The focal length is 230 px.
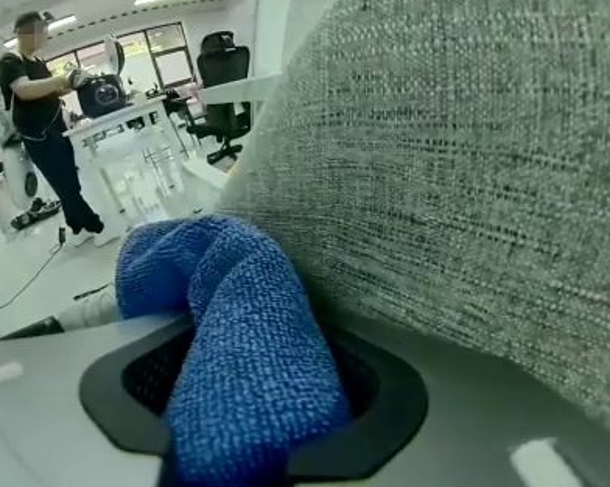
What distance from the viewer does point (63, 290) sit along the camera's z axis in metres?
0.980

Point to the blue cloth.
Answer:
[224,347]

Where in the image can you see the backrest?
(537, 145)

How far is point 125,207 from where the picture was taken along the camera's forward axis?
1.668 m

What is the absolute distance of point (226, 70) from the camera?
134.9 centimetres

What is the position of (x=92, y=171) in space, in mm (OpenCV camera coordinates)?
(-1136, -340, 902)

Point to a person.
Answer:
(45, 112)

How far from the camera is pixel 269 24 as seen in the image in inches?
8.10

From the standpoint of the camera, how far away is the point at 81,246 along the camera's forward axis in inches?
51.02

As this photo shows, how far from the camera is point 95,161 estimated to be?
0.906 m

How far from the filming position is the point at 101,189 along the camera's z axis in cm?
98.5

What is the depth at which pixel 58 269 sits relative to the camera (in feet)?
3.603

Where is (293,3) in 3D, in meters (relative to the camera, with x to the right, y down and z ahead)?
(0.001, -0.288, 0.197)
